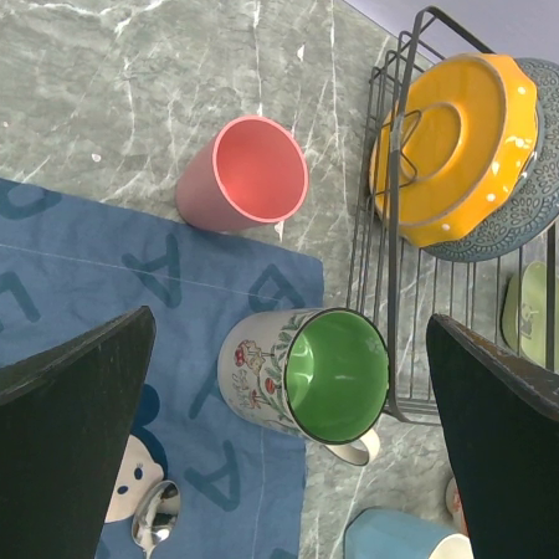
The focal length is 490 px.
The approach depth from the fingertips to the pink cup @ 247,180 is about twenty-three centimetres.
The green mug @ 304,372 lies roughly thirty-one centimetres from the fingertips.
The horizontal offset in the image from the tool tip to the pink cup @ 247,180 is five centimetres to the left.
